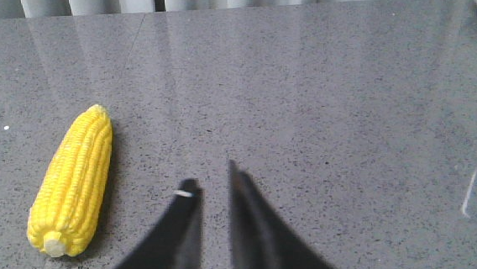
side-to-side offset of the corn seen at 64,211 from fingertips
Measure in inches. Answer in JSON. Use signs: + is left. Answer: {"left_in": 4.4}
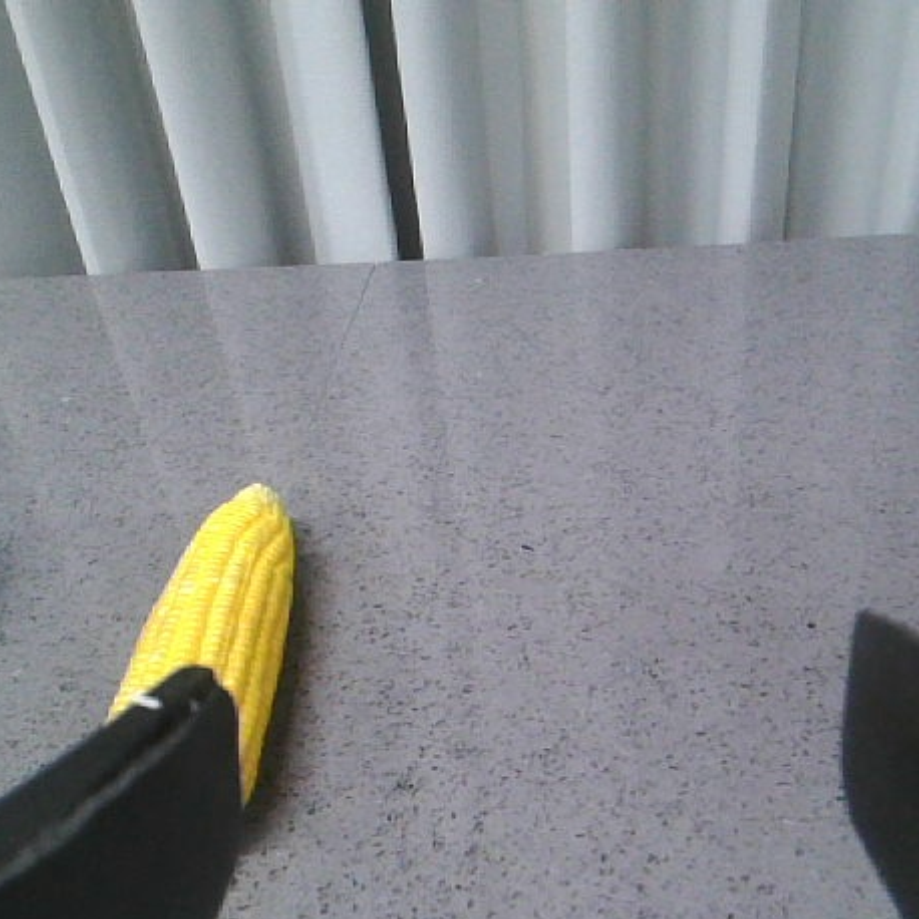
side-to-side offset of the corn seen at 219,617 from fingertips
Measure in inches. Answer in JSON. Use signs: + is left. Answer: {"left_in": 4.4}
